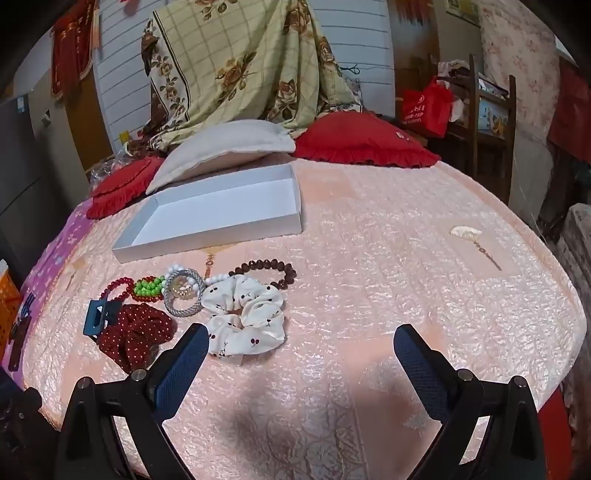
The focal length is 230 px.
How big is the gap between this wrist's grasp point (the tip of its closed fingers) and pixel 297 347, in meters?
0.075

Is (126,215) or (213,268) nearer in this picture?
(213,268)

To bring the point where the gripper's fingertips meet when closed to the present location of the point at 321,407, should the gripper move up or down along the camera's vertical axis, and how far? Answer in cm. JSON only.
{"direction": "down", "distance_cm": 7.6}

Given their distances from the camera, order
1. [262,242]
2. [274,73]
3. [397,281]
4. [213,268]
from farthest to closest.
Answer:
1. [274,73]
2. [262,242]
3. [213,268]
4. [397,281]

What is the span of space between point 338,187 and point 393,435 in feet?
1.287

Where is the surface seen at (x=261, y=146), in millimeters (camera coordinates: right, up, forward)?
(-84, 274, 483)

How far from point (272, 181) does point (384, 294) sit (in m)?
0.339

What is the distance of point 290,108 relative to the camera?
2.965ft

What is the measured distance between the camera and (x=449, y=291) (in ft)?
0.690

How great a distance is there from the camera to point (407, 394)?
0.145m

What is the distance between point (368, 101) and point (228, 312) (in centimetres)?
133.3

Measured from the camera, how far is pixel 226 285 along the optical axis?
20.9 cm

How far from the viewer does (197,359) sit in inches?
3.53

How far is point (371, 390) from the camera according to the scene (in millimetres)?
155

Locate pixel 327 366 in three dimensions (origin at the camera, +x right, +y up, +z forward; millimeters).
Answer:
(25, -88, 176)

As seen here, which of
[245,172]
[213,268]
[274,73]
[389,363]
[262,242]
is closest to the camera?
[389,363]

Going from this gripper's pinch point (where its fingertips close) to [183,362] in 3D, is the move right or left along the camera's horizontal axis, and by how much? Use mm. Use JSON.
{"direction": "left", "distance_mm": 47}

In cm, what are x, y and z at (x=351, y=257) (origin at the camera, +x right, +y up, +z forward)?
(6.5, 0.5, 26.8)

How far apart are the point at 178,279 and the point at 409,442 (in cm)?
28.4

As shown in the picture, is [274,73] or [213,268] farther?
[274,73]

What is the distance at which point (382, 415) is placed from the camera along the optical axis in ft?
0.450

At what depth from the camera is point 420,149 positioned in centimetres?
47.9

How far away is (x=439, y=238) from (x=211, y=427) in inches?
13.63

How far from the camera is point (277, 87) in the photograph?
0.817 metres

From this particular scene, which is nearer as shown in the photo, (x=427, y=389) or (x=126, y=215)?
(x=427, y=389)

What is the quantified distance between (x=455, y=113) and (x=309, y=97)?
0.753m

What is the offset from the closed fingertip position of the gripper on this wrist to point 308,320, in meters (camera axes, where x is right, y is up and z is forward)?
(0.009, -0.019, 0.083)
